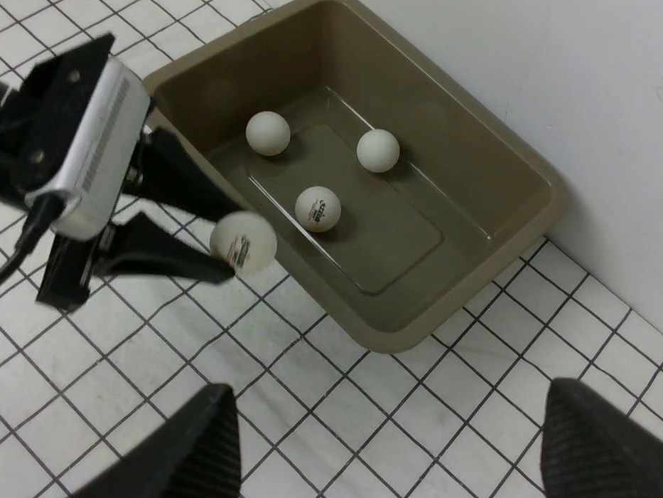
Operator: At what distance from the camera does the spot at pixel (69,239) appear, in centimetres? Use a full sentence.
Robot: From the viewpoint of this photo, the spot at pixel (69,239) is 31.2 centimetres away.
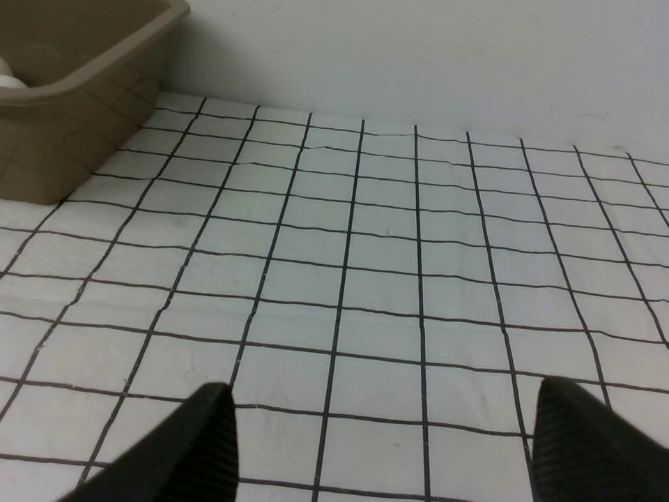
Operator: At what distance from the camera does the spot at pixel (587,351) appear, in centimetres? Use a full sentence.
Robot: From the viewpoint of this photo, the spot at pixel (587,351) is 34.9 centimetres away.
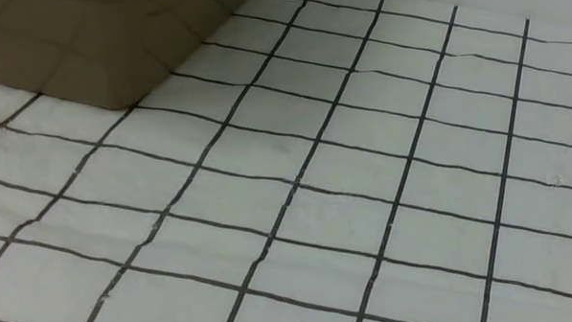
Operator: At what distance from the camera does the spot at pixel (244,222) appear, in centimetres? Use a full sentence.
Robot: From the viewpoint of this photo, the spot at pixel (244,222) is 38.5 centimetres away.
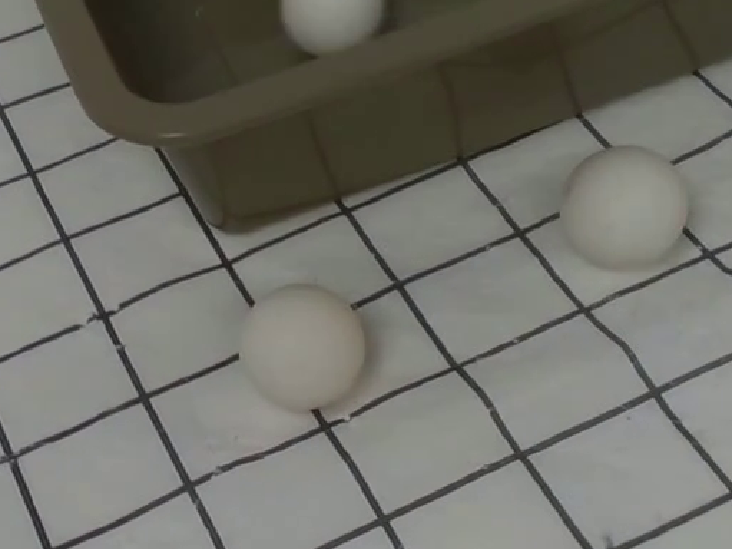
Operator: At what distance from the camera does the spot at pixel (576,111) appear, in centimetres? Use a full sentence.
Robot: From the viewpoint of this photo, the spot at pixel (576,111) is 49.4 centimetres away.
